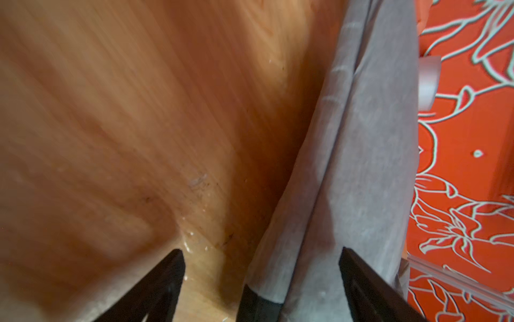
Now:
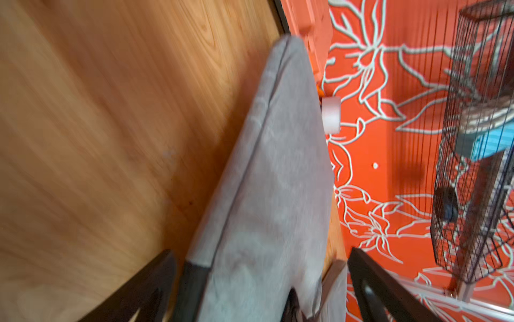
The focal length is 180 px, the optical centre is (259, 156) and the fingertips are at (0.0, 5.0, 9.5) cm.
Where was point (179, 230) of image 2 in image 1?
[219, 272]
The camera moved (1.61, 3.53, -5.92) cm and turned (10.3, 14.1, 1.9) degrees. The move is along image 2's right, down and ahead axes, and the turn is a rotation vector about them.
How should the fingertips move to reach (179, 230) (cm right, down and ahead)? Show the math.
Same point in image 1: (219, 272)
Lens distortion: small
With the camera's turn undone = (219, 272) rotated by (-10.3, -14.1, -1.9) degrees = (163, 343)
Disparity in y = 343 - 230 = 113 px
Pixels from centre = 343 - 156 = 187 px
Depth = (focal length × move down - pixels from centre × move ahead) / disparity = (180 × 3.53 - 187 × (-5.92)) / 113 = (635.4 - (-1107.04)) / 113 = 1742.44 / 113 = 15.4 cm
Right of the camera ≈ -6.8 cm
Down from the camera ≈ 5.9 cm
Offset = (right, down, depth) - fingertips = (-6.8, 5.9, 15.4) - (0.0, 5.0, 9.5) = (-6.8, 0.9, 5.9) cm
Between the fingers? no
